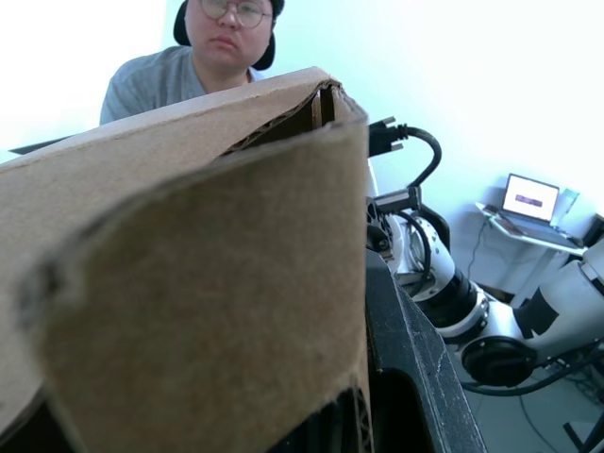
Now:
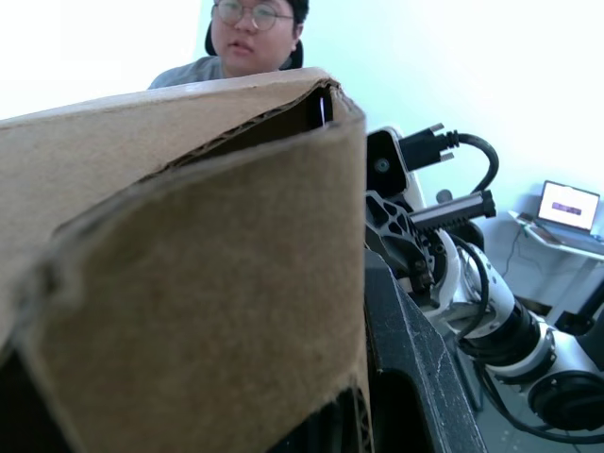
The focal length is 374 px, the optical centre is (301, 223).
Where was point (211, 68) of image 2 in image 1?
[180, 58]
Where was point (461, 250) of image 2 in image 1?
[410, 226]
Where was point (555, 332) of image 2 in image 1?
[493, 303]
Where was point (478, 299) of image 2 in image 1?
[421, 268]
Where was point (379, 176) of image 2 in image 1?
hidden
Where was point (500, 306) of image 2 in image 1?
[440, 274]
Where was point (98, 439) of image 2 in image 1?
on the gripper
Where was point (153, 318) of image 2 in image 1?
on the gripper
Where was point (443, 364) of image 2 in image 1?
on the gripper
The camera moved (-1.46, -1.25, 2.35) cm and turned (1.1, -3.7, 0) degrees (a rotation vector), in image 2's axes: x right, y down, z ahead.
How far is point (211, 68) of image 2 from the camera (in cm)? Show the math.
Match in image 1: (180, 58)
Lens distortion: small
Without the rotation = (180, 58) rotated by (-1.1, 3.7, 0) degrees = (207, 69)
Parallax in x = 207 - 211 = -4 px, too small to triangulate
Depth ≈ 95.8 cm
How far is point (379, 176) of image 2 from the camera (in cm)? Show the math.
Match in image 1: hidden, so can't triangulate
Depth ≈ 21.1 cm
